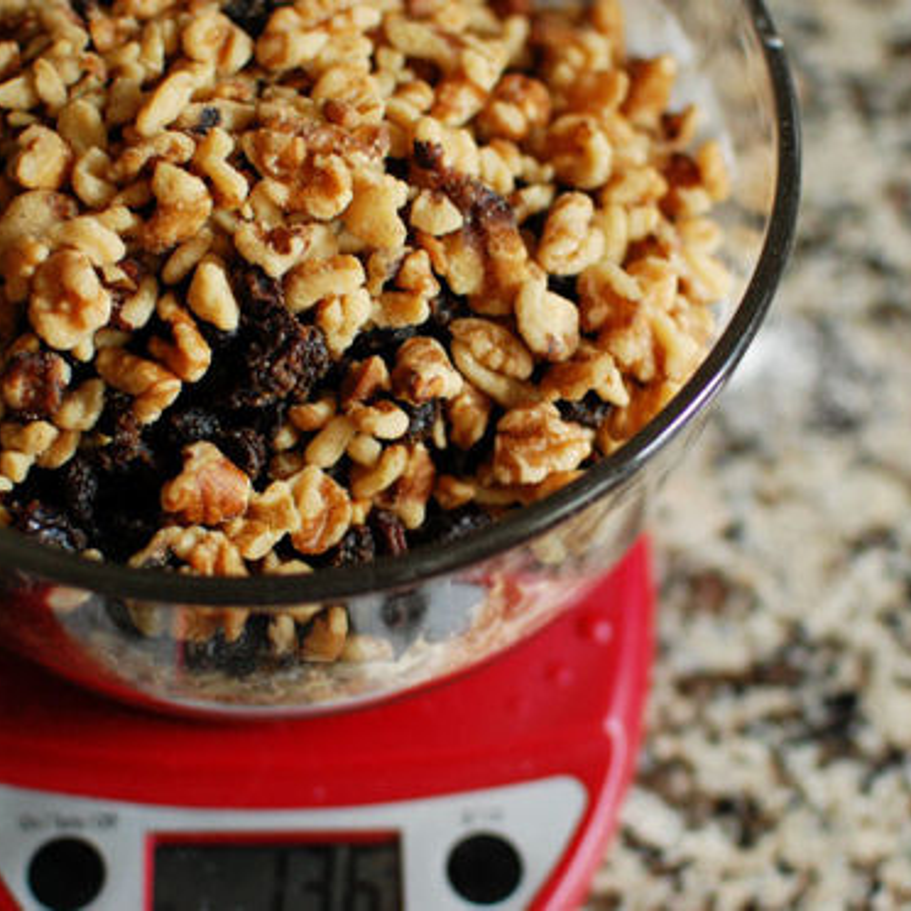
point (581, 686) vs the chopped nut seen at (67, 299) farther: Point (581, 686)
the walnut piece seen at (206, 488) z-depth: 0.351 m
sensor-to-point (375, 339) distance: 0.368 m
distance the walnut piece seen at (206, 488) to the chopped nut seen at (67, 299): 0.038 m
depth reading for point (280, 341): 0.356 m
